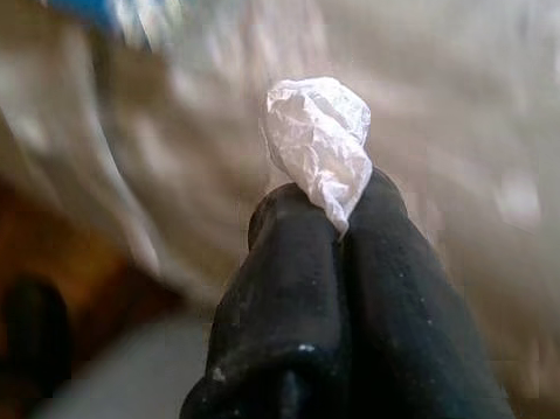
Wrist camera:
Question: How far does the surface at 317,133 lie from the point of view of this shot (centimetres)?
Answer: 7.9

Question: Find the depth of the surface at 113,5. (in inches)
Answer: 9.3

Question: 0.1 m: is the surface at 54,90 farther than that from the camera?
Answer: yes

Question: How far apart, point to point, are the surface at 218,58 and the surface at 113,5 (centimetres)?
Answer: 5.5

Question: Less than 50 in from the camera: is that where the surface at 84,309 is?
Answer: yes

